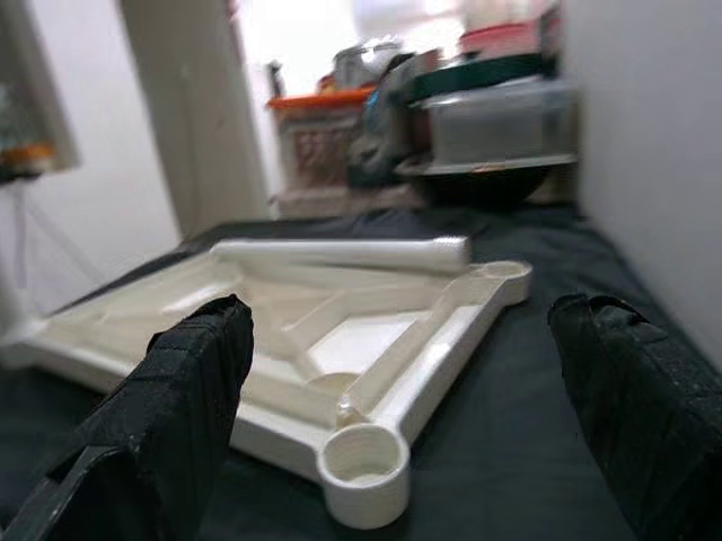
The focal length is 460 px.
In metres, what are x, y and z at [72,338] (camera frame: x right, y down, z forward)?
(-0.321, 0.078, 0.515)

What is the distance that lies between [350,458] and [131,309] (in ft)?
1.42

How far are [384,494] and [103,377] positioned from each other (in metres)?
0.33

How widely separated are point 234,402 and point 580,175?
0.90 m

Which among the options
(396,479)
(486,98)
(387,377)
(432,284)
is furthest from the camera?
(486,98)

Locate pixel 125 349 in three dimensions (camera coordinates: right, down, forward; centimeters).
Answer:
(-23.5, 8.1, 46.2)

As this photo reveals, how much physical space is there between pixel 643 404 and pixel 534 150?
0.88 metres

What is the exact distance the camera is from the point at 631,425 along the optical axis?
0.07m

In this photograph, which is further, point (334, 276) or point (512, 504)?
point (334, 276)

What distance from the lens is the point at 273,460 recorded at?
1.025 feet

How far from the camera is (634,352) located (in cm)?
7.5

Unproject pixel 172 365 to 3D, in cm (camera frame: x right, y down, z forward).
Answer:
(-3.1, 1.6, 7.5)

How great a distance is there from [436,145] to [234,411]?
885mm

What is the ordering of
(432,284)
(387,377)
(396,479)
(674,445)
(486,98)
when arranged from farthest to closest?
(486,98) > (432,284) > (387,377) > (396,479) > (674,445)

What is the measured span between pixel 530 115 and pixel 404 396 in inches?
27.32

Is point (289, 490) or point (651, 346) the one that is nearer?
point (651, 346)

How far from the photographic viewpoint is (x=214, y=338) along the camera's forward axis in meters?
0.09

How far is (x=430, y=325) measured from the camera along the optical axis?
451 millimetres

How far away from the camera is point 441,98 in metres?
0.88

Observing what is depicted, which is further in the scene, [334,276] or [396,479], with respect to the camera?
[334,276]

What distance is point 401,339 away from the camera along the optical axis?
0.41 m

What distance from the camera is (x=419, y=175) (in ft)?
3.20

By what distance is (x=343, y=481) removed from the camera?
277 mm
